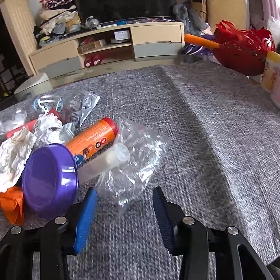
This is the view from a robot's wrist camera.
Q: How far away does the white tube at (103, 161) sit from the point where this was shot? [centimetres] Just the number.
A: 10.7
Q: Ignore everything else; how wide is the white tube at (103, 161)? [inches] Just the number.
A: 0.5
